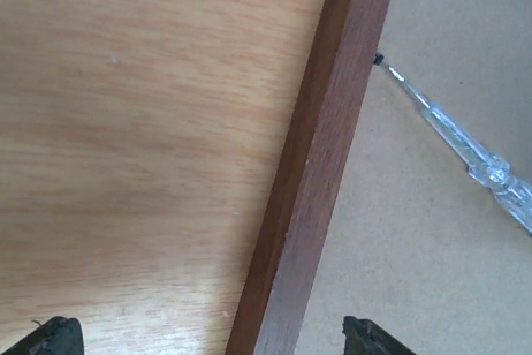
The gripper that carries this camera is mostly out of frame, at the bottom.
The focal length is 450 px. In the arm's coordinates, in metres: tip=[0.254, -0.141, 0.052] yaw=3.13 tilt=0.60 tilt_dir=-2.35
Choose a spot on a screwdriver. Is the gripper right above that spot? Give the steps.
Screwdriver: pixel (517, 197)
Spot straight below the gripper: (148, 291)
Offset right in the image ≈ 0.156 m
Offset up in the image ≈ 0.026 m
Image right, in the arm's axes = (cos(yaw), sin(yaw)) = (cos(3.13), sin(3.13)) = (-1.000, 0.012)
Image up, in the arm's axes = (-sin(yaw), cos(yaw)) = (-0.012, -1.000)
Move = offset right × image right + offset up × image up = 0.156 × (-1.000, 0.012) + 0.026 × (-0.012, -1.000) = (-0.156, -0.024) m
Goal = tip + move = (0.254, -0.141) + (-0.156, -0.024) = (0.098, -0.165) m
Distance to move = √((-0.156)² + (-0.024)²) = 0.158 m
Lined up (within 0.02 m)? 0.158 ≥ 0.02, so no
